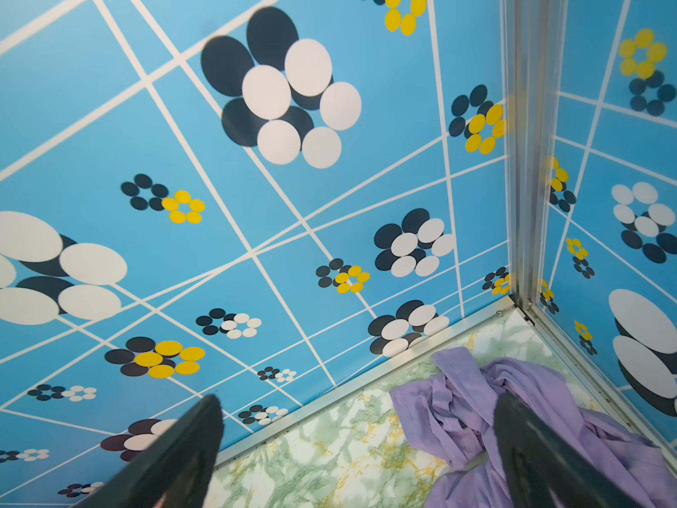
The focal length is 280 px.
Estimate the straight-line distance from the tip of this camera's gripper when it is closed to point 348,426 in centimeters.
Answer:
49.4

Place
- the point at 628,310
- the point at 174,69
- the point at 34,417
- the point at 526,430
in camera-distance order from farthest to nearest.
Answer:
the point at 34,417 → the point at 628,310 → the point at 174,69 → the point at 526,430

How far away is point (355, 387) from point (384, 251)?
0.300 metres

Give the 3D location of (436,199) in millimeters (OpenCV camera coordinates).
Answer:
(133, -69, 374)

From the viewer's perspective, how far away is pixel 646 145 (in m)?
0.228

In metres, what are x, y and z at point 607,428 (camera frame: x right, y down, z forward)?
(0.353, 0.215, 0.357)

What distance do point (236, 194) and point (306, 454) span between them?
45.9 cm

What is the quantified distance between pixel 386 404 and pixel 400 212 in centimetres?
33.9

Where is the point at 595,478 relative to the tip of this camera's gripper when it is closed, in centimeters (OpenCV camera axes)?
(4.9, -0.4, -3.8)

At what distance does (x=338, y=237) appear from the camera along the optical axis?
37.6cm

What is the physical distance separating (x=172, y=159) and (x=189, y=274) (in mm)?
136

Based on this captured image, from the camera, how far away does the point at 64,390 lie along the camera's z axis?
0.422m

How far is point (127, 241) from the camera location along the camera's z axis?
1.031 ft

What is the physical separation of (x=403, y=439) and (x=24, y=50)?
60.1 centimetres

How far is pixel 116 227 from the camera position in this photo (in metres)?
0.302

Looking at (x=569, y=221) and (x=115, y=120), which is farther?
(x=569, y=221)

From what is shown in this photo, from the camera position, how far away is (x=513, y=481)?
0.079 m

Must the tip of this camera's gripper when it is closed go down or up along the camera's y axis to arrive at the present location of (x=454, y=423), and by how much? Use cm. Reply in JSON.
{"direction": "down", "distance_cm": 18.7}

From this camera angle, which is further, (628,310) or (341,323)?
(341,323)

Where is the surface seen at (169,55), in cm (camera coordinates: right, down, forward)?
(-13.3, -14.8, 22.9)

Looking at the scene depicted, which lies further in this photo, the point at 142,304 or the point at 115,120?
the point at 142,304

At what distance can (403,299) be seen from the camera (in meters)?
0.489

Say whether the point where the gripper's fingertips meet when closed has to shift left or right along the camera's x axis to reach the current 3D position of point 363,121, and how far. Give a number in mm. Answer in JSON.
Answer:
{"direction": "right", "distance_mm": 22}

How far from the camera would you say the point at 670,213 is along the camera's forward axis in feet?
0.767

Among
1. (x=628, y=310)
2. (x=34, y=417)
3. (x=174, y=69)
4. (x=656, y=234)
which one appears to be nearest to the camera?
(x=174, y=69)

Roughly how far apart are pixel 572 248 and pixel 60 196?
23.14 inches

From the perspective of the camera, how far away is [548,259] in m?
0.440
